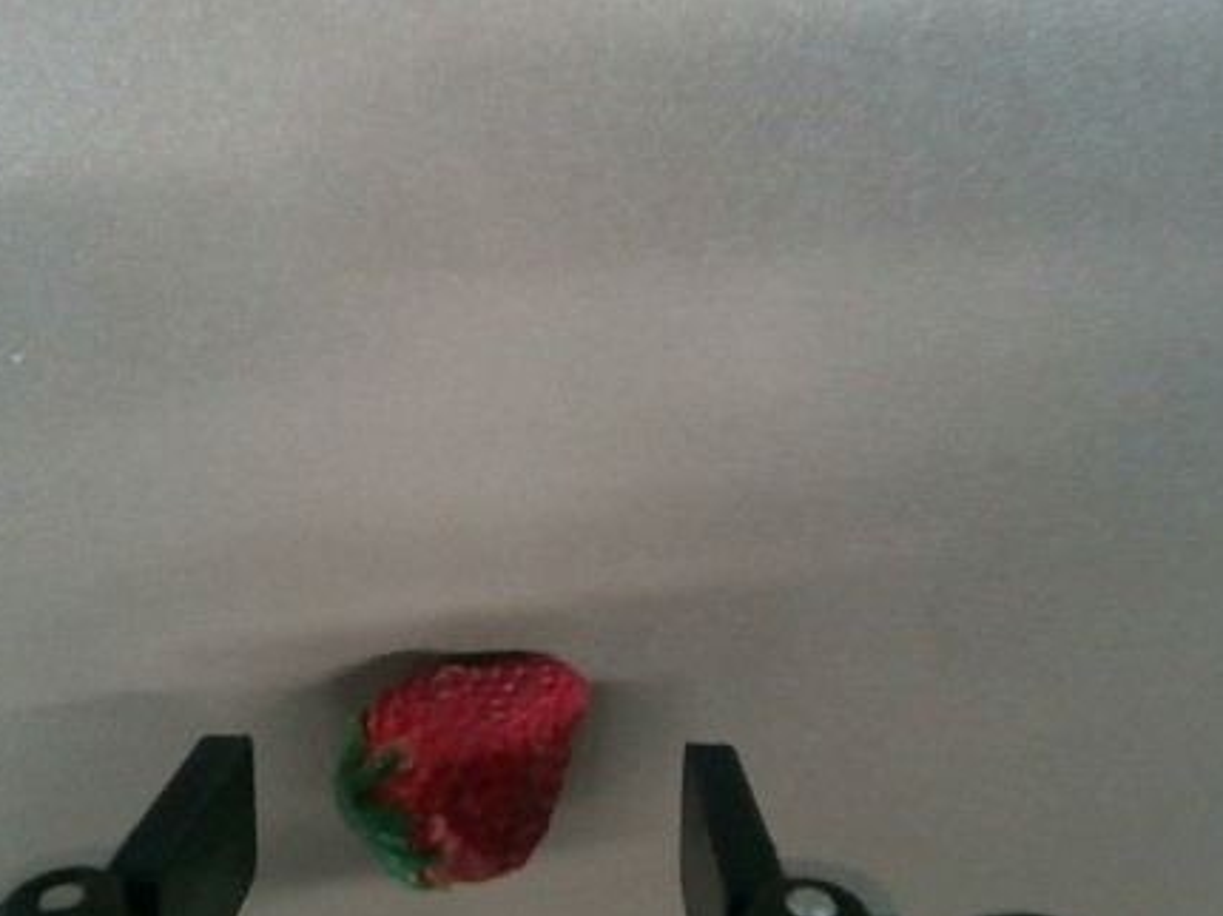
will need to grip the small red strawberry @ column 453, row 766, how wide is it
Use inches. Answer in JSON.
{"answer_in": 1.2}

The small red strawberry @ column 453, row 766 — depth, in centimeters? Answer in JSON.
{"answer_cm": 15.0}

